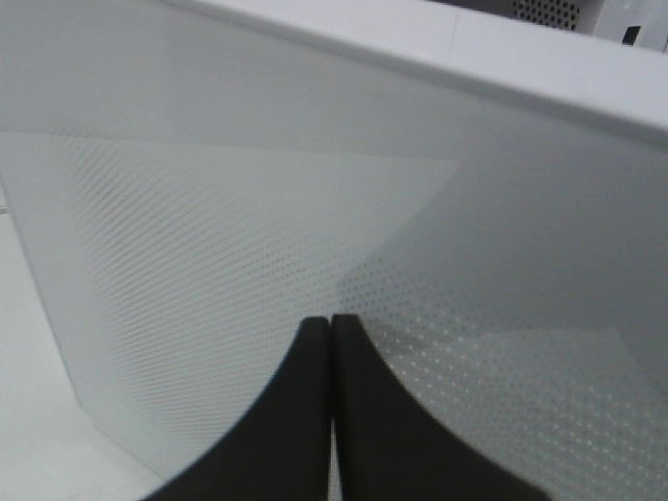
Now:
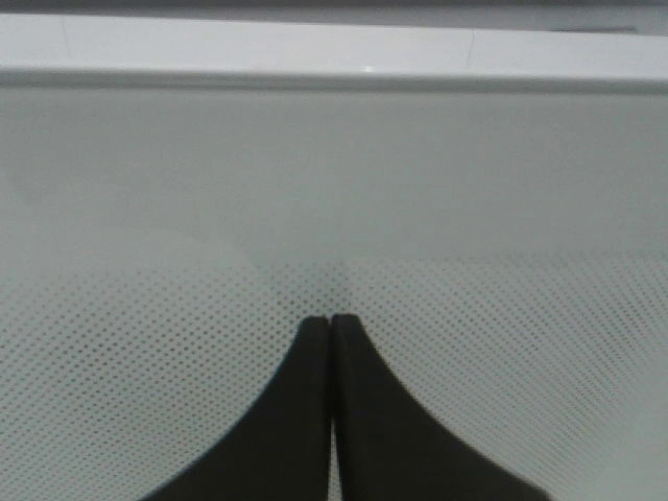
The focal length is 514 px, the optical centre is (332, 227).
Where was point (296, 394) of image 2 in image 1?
on the gripper
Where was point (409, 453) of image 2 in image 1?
on the gripper
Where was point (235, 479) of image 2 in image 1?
on the gripper
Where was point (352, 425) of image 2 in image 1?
on the gripper
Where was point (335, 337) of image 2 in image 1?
on the gripper
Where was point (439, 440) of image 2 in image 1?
on the gripper
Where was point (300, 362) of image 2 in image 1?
on the gripper
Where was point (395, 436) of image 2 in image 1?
on the gripper
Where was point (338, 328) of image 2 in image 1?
on the gripper
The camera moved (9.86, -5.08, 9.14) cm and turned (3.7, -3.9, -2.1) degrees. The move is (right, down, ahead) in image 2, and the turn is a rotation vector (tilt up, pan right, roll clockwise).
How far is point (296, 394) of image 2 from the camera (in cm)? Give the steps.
Same point in image 1: it moves with the camera, so can't triangulate
Depth by eye: about 8.5 cm
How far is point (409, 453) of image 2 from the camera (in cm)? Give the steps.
Same point in image 1: it moves with the camera, so can't triangulate
Depth by eye: about 6.7 cm
